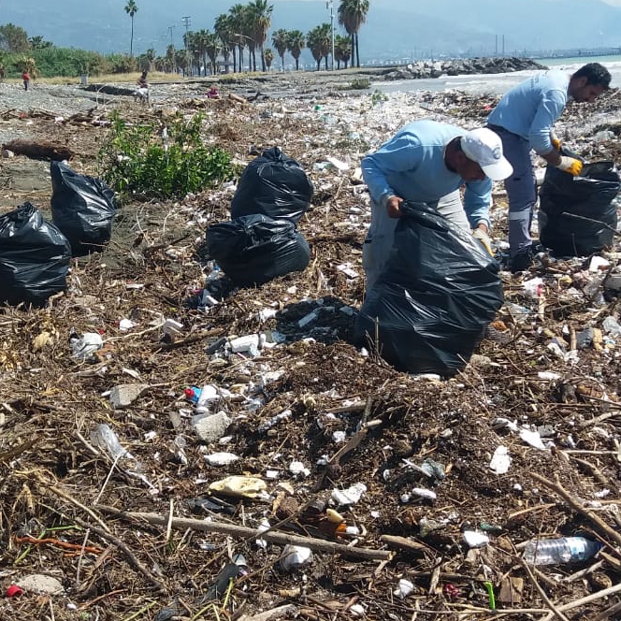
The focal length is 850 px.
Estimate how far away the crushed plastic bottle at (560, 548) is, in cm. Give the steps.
Endpoints: (521, 554), (600, 547)
True span ~ 25.9 cm
Span in the image = sqrt((600 - 521)**2 + (554 - 547)**2) = 79 px
Depth = focal length * true span / span in the image = 850 * 25.9 / 79 = 278.7 cm
